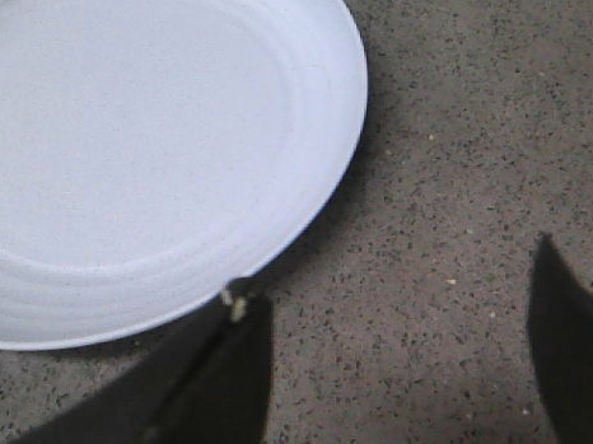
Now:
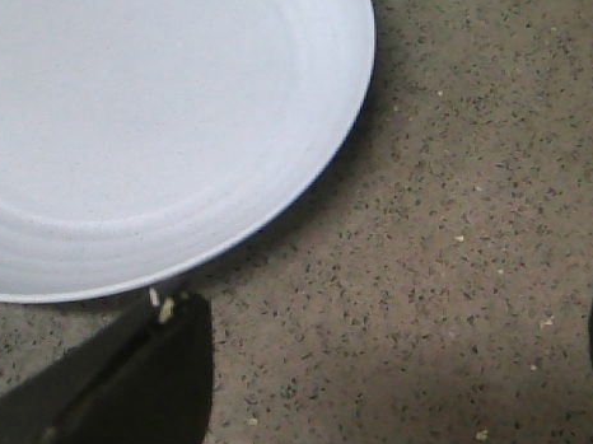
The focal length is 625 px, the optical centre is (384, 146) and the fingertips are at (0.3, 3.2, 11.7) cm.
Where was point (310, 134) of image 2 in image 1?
[304, 179]
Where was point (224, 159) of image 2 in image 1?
[219, 204]
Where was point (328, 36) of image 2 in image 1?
[323, 82]
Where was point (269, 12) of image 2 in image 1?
[264, 59]
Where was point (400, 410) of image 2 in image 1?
out of view
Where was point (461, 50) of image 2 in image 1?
[452, 94]
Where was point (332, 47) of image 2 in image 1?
[326, 93]
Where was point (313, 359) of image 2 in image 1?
[306, 405]
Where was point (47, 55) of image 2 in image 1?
[47, 102]
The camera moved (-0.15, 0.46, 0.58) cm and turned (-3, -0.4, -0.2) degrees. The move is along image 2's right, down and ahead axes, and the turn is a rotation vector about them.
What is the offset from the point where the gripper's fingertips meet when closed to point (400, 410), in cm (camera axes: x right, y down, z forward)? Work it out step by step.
Same point in image 1: out of view, so can't triangulate
Estimated depth ~ 22.0 cm
Right of the camera = (x - centre x) * depth / focal length = (400 - 384) * 22.0 / 625 = 0.6 cm
Down from the camera = (y - centre y) * depth / focal length = (410 - 146) * 22.0 / 625 = 9.3 cm
From the fingertips = (right, down, depth) - fingertips = (0.6, 9.3, 22.0) - (0.3, 3.2, 11.7) = (0.3, 6.1, 10.3) cm
Between the fingers? no
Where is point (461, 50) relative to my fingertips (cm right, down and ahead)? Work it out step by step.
Same point in image 1: (452, 94)
Lens distortion: small
With the camera's turn undone = (452, 94) rotated by (3, 0.4, 0.2) degrees = (457, 61)
Disparity in y = 61 - 50 = 11 px
Pixels from centre = 61 - 146 = -85 px
Depth = (focal length * move down - pixels from centre * move ahead) / disparity = (625 * 0.46 - (-85) * 0.58) / 11 = (287.5 - (-49.3)) / 11 = 336.8 / 11 = 30.6 cm
Right of the camera = (x - centre x) * depth / focal length = (461 - 384) * 30.6 / 625 = 3.8 cm
Down from the camera = (y - centre y) * depth / focal length = (50 - 146) * 30.6 / 625 = -4.7 cm
From the fingertips = (right, down, depth) - fingertips = (3.8, -4.7, 30.6) - (0.3, 3.2, 11.7) = (3.5, -7.9, 18.9) cm
Between the fingers? no
